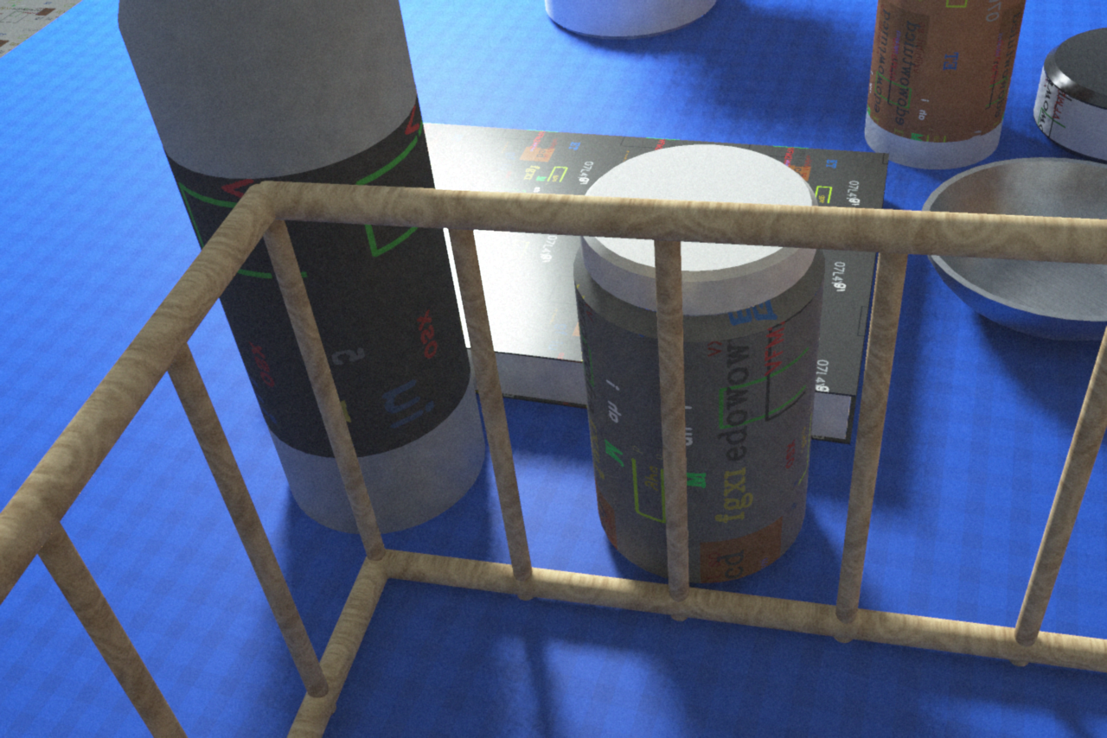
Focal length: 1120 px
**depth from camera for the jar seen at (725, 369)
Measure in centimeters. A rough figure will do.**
Roughly 30 cm from the viewpoint.

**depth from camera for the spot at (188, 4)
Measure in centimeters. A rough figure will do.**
Roughly 28 cm from the viewpoint.

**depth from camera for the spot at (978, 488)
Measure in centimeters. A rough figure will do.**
Roughly 39 cm from the viewpoint.

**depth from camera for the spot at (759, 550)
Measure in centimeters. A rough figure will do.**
Roughly 36 cm from the viewpoint.

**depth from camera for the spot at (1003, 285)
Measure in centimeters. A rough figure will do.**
Roughly 47 cm from the viewpoint.

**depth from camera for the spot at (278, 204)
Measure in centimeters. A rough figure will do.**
Roughly 28 cm from the viewpoint.

